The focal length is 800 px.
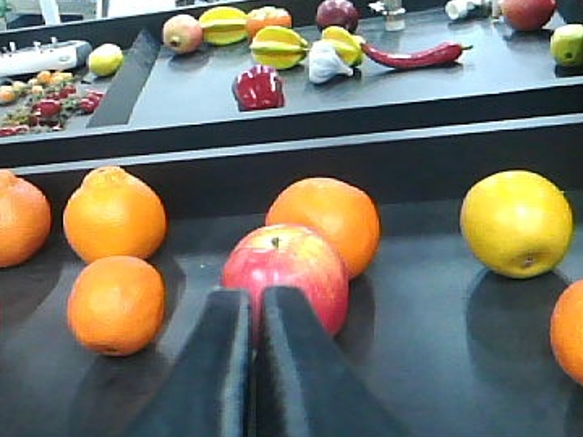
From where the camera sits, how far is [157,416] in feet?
0.273

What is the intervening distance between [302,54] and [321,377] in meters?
1.250

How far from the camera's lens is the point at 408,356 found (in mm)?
601

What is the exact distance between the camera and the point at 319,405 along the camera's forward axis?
8.6 centimetres

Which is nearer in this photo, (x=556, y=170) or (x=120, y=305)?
(x=120, y=305)

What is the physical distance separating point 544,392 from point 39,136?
0.678 meters

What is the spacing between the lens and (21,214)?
803 mm

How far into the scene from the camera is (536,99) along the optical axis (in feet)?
2.860

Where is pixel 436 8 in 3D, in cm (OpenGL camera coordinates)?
(27.8, 40.1, -152.7)

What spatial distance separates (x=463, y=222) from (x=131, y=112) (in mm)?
722

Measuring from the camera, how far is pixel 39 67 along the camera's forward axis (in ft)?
4.903

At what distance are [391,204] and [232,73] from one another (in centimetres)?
61.5

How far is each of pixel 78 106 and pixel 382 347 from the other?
84.1 cm

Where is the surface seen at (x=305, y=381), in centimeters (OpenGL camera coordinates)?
(0.1, -1.8, -9.1)

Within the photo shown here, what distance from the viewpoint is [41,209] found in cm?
82.5

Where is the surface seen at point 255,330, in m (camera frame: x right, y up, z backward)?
(-0.005, -0.016, -0.112)

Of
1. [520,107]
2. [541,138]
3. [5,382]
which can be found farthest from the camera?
[520,107]

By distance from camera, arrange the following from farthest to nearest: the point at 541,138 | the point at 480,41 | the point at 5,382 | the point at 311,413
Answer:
the point at 480,41
the point at 541,138
the point at 5,382
the point at 311,413

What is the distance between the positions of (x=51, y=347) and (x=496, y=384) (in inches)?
14.09

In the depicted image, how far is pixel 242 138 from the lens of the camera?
0.932 metres

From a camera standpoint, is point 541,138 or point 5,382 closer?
point 5,382

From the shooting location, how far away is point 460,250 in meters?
0.731

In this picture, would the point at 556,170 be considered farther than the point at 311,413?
Yes
